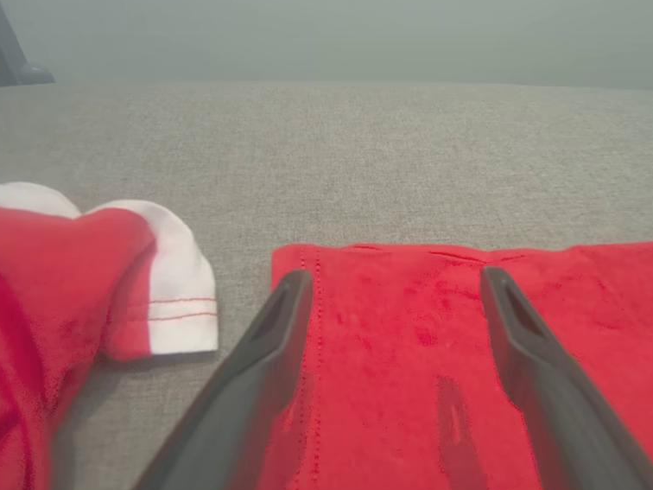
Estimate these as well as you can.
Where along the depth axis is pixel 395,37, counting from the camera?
Its depth is about 0.548 meters.
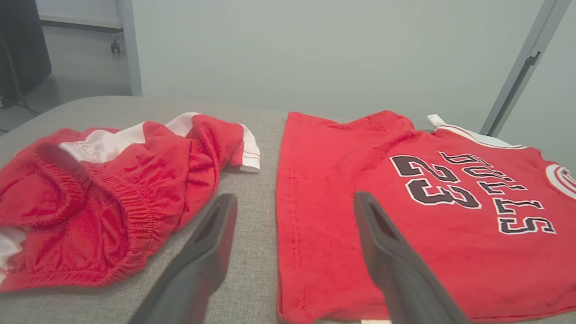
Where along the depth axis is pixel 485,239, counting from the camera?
Its depth is about 0.269 meters.
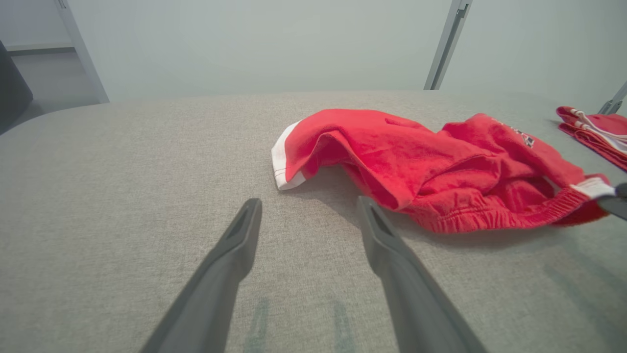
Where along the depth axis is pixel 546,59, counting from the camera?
Its depth is about 0.815 meters.
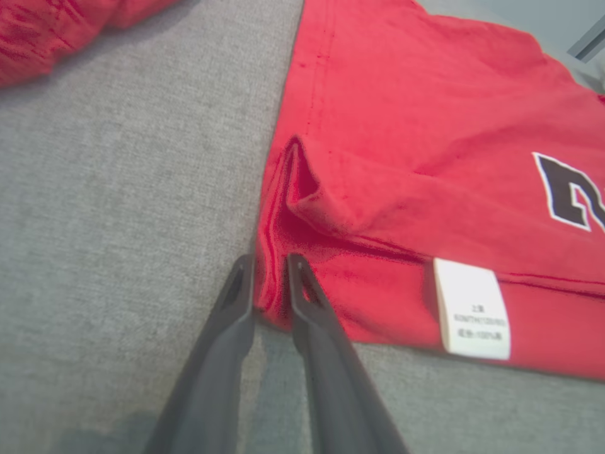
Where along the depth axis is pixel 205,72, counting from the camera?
Its depth is about 0.125 meters.
